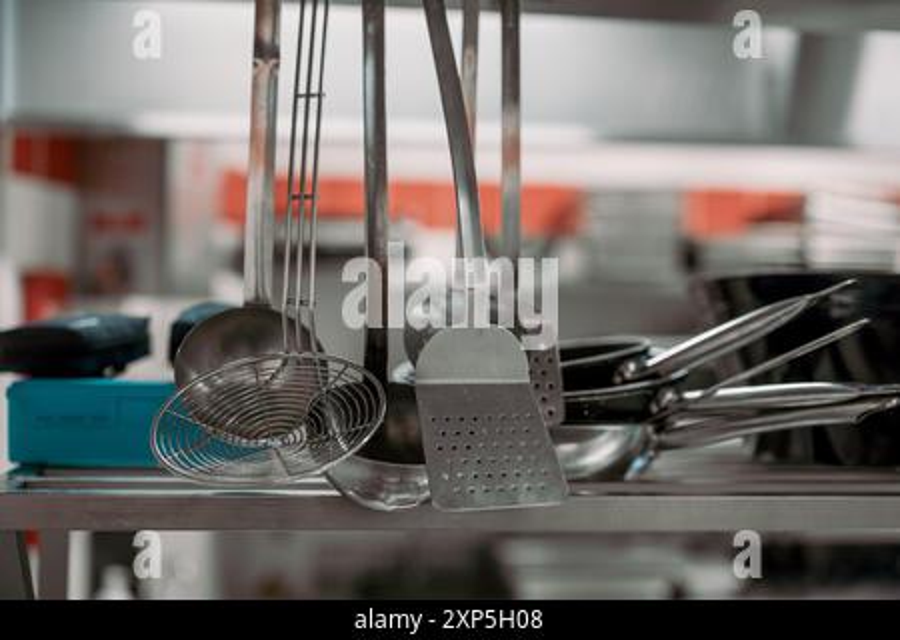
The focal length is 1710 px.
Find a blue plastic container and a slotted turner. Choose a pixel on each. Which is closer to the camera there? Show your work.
Blue plastic container: at (85, 421), depth ≈ 133.0 cm
Slotted turner: at (483, 425), depth ≈ 118.4 cm
Depths: 118.4 < 133.0
Closer: slotted turner
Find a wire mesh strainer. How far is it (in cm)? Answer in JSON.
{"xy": [271, 421], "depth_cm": 120.9}
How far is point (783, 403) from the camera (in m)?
1.28
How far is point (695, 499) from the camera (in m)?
1.20
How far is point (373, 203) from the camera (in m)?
1.24
